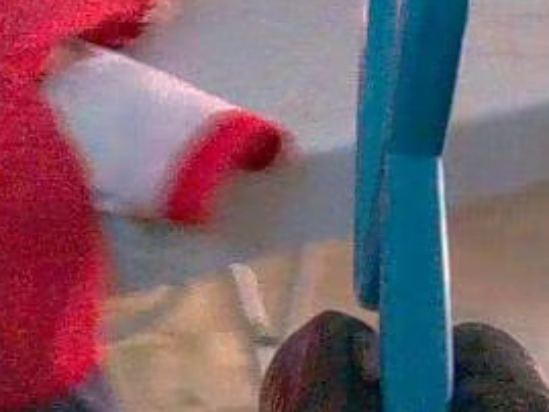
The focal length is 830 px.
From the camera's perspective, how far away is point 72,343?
10.08 inches

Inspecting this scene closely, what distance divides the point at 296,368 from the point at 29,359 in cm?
19.0

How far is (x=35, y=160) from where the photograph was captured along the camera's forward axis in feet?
0.873

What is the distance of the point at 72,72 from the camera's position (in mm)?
308

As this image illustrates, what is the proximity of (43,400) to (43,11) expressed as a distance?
0.558ft

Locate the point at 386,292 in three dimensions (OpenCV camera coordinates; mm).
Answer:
(11, 8, 78)

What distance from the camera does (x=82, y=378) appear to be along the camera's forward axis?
10.09 inches

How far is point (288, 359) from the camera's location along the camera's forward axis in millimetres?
81

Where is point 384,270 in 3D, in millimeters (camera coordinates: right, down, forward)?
(11, 6, 80)

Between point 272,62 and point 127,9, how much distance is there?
72 mm

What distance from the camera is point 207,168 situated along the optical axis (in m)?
0.251

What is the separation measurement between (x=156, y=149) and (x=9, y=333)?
0.232 feet

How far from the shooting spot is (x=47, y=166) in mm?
266

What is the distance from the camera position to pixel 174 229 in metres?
0.281

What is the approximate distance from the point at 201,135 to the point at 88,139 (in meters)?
0.040

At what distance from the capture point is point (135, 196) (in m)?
0.259

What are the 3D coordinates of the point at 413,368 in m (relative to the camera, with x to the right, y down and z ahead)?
(0.012, 0.015, 0.073)
